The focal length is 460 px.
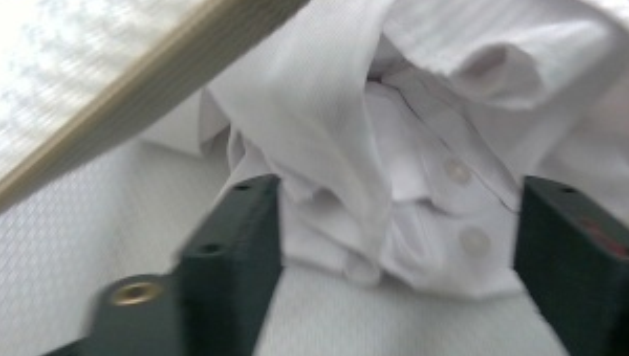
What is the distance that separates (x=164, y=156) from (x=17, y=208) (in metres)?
0.06

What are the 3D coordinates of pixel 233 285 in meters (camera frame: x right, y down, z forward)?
(-0.013, 0.017, 0.073)

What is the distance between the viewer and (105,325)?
64 millimetres

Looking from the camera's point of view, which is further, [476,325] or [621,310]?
[476,325]

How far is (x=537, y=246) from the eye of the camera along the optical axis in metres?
0.08

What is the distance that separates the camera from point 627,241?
0.07 m

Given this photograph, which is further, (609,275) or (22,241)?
(22,241)

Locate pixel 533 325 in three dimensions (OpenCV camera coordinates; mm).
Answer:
(69, 47, 136)

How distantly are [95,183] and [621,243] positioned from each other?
0.598 feet

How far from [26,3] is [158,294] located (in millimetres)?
332

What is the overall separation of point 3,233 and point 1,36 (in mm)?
176

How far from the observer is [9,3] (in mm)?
324

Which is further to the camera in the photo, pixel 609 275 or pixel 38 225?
pixel 38 225

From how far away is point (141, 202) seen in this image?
0.18 metres

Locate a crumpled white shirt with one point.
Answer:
(437, 170)

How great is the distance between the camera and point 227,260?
0.238 ft

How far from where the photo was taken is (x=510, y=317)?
0.14 m

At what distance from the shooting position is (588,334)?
6.7cm
